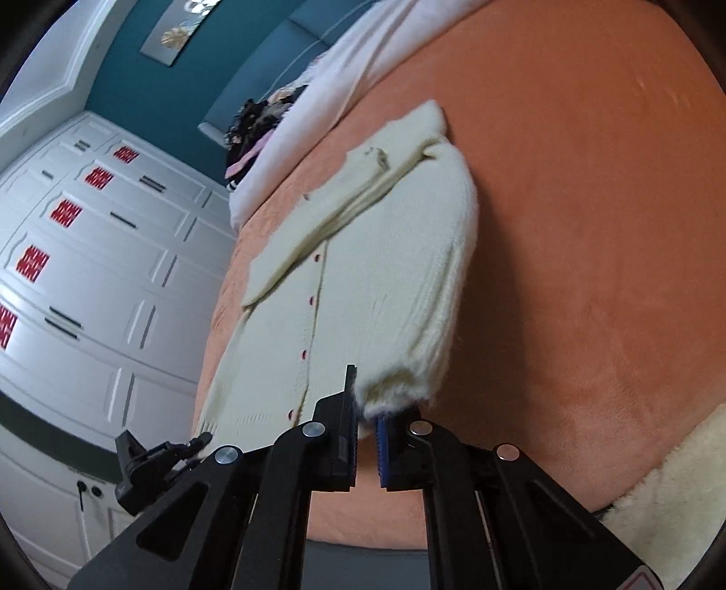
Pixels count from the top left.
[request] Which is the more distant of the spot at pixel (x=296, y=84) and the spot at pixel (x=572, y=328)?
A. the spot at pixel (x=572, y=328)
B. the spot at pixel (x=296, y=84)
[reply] B. the spot at pixel (x=296, y=84)
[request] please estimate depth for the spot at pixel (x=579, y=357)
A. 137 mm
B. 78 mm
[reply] A. 137 mm
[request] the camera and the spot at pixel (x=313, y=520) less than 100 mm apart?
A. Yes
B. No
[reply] B. No
